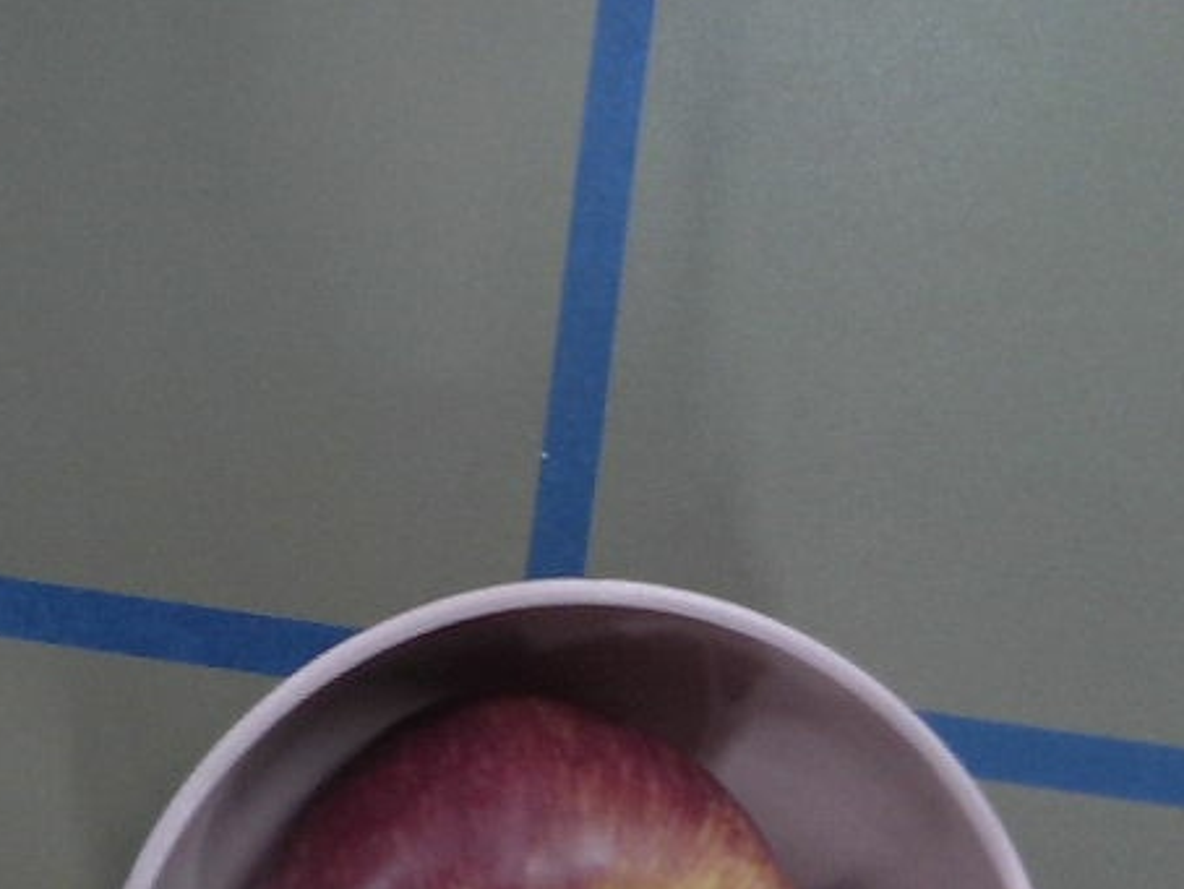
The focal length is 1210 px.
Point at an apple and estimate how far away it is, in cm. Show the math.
Pixel: (520, 856)
Endpoints: (269, 857), (773, 857)
Size in pixels = 773 - 269 = 504 px
Real size ~ 6.9 cm
Distance = focal length * real size / size in pixels = 1210 * 6.9 / 504 = 16.6 cm
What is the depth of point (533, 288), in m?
0.216
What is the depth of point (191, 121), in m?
0.217
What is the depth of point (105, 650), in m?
0.211
